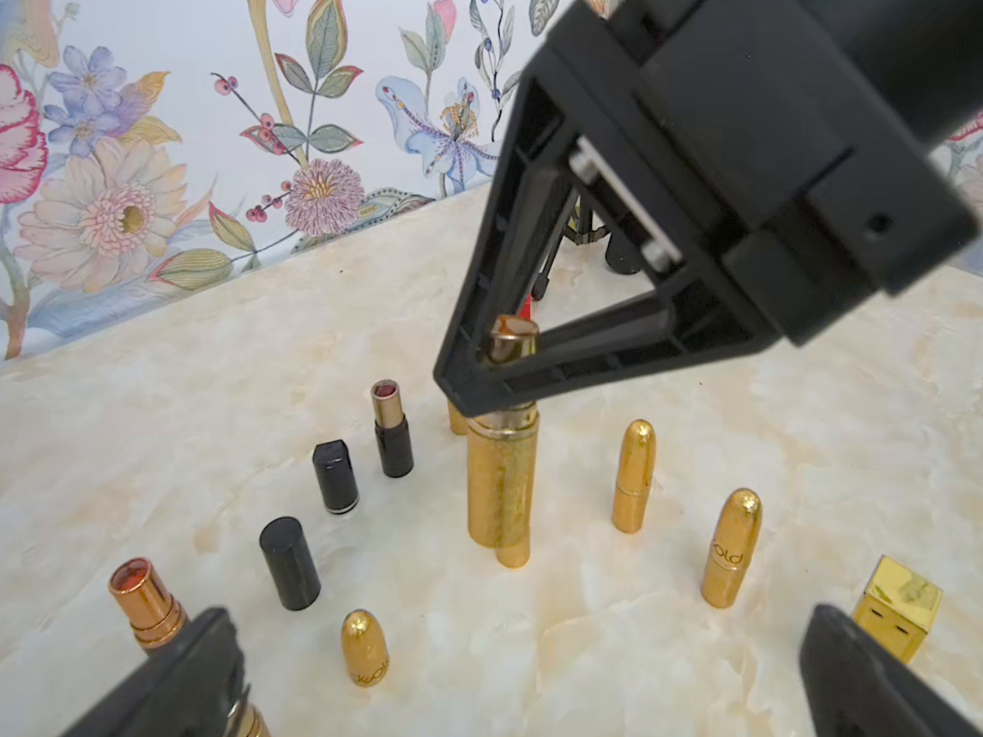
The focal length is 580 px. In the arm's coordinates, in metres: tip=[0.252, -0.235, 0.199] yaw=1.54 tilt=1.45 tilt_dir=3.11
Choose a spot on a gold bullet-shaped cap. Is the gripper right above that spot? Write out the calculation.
Gold bullet-shaped cap: pixel (364, 645)
Spot straight below the gripper: below the image
Gap right in the image ~ -0.070 m
Gap up in the image ~ 0.089 m
Image right, in the arm's axes = (cos(yaw), sin(yaw)) = (cos(1.54), sin(1.54)) = (0.031, 1.000)
Image up, in the arm's axes = (-sin(yaw), cos(yaw)) = (-1.000, 0.031)
Move = gap right * image right + gap up * image up = -0.070 * (0.031, 1.000) + 0.089 * (-1.000, 0.031) = (-0.091, -0.067) m
New position = tip + move = (0.252, -0.235) + (-0.091, -0.067) = (0.161, -0.302) m
Length of the move = sqrt((-0.091)**2 + (-0.067)**2) = 0.113 m
Lined up (within 0.02 m)? 0.113 >= 0.02, so no
